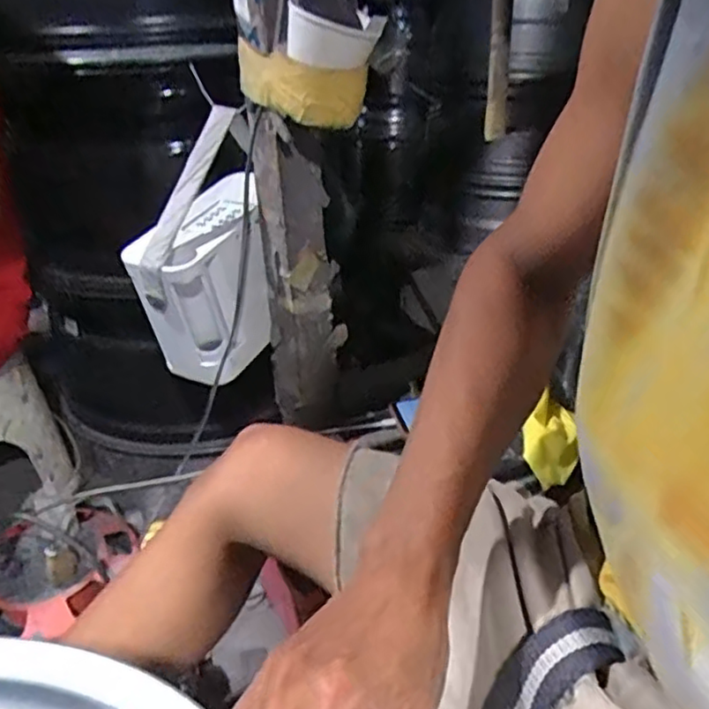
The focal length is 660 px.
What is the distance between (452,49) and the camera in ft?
4.25

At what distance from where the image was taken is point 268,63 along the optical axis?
0.60 m

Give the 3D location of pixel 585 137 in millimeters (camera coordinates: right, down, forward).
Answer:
(122, -115, 346)

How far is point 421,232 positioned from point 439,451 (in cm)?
104.4

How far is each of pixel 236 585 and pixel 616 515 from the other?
37.2 centimetres

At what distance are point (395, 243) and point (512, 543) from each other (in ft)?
3.22

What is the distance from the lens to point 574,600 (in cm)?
38.0

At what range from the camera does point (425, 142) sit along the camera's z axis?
4.413 ft

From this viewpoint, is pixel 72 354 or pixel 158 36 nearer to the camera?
pixel 158 36

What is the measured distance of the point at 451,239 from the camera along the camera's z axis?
55.26 inches

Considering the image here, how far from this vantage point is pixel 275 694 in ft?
0.97

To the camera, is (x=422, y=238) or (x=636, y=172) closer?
(x=636, y=172)

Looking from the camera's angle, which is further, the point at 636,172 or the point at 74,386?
the point at 74,386

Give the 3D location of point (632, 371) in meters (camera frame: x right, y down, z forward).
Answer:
(0.122, 0.008, 0.289)

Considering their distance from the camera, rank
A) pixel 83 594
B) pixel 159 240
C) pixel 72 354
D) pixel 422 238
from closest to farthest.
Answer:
pixel 159 240 → pixel 83 594 → pixel 72 354 → pixel 422 238

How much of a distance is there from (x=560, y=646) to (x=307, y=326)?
461 millimetres

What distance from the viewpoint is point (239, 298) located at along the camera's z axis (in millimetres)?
706

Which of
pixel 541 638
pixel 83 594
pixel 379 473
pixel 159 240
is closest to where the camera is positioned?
pixel 541 638

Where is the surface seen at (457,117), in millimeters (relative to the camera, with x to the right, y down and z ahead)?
(201, -462, 1283)

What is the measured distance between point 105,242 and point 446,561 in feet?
2.38

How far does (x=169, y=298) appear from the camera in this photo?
2.190ft

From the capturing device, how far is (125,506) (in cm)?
93.2

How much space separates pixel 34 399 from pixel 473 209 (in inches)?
36.80
